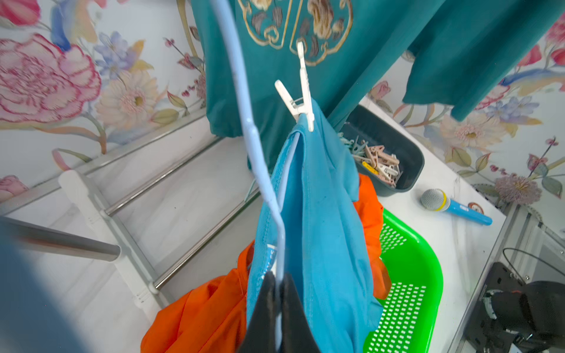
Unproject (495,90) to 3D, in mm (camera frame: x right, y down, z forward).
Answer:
(524, -186, 479)

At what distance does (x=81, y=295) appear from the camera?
323 millimetres

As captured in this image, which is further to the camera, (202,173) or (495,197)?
(495,197)

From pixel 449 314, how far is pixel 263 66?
22.29 inches

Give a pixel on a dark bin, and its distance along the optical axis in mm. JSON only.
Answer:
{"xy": [412, 152], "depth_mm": 507}

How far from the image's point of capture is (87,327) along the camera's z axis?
30.7 cm

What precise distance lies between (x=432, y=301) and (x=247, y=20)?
0.478 metres

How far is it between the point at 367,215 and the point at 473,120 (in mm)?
465

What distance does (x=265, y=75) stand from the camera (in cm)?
31.4

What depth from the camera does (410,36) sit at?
0.206m

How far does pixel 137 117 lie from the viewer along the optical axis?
45.7 cm

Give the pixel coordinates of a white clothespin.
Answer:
(306,97)

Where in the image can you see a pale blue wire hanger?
[251,127]

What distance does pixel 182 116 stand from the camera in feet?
1.763

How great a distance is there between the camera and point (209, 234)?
0.373 m

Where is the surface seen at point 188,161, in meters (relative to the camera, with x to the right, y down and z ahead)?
(-0.212, -0.023, 0.459)

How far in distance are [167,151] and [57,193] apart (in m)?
0.209

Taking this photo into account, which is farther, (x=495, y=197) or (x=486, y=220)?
(x=495, y=197)

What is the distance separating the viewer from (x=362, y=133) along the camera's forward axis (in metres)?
0.568

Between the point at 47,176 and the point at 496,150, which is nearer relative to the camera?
the point at 47,176
